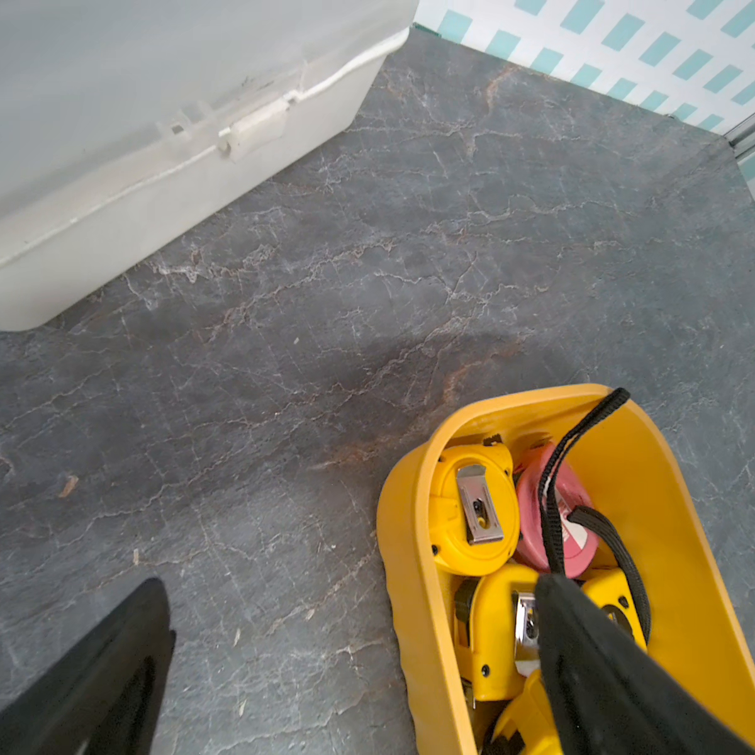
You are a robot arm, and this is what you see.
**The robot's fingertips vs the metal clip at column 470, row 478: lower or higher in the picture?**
Lower.

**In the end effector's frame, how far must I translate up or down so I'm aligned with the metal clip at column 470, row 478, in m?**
Down: 0.054 metres.

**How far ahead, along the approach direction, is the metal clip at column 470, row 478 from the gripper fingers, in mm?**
103 millimetres.

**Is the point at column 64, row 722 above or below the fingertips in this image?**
Below.

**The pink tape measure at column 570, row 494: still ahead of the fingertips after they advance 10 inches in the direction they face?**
No.

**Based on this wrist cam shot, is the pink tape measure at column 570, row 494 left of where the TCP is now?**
No.

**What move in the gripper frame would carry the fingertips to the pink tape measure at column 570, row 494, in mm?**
Right: 129 millimetres / down: 84 millimetres / forward: 125 millimetres.

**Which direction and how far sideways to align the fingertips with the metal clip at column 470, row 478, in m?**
Right: 0.061 metres.

